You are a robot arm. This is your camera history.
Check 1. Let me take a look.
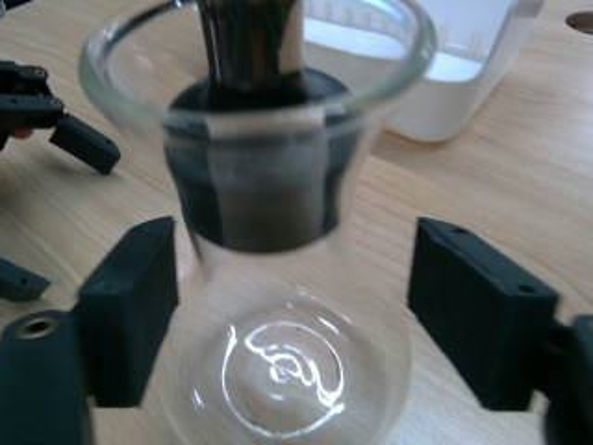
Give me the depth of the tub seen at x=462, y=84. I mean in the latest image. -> 0.218 m
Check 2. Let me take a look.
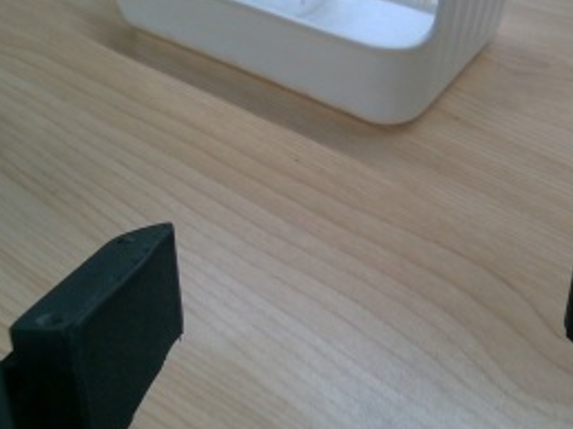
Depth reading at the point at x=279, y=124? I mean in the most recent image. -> 0.247 m
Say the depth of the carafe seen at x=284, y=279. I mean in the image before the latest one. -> 0.199 m
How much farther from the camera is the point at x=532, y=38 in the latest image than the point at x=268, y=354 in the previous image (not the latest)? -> 0.106 m
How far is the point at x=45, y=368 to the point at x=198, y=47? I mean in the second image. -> 0.245 m
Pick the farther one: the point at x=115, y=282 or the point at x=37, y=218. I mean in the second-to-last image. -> the point at x=37, y=218
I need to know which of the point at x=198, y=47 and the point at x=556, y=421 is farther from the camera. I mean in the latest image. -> the point at x=198, y=47
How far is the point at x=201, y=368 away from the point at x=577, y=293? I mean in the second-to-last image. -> 0.172 m
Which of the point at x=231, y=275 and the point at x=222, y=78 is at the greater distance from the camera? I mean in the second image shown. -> the point at x=222, y=78
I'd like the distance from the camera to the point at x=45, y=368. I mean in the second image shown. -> 0.066 m
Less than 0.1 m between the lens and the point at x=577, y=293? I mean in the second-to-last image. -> no
